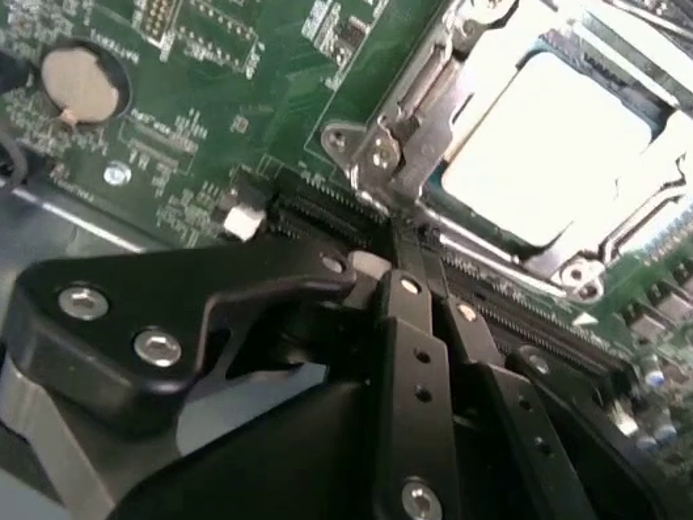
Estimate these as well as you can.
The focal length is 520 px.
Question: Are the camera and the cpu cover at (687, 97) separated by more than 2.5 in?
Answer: Yep

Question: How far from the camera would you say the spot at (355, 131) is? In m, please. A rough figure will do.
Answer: 0.14 m

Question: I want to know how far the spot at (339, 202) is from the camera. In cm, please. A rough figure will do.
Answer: 16 cm

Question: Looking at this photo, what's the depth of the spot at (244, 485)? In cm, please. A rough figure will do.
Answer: 6 cm

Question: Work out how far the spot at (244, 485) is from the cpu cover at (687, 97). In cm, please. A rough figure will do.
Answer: 14 cm

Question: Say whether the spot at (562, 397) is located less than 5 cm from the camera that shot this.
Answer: Nope

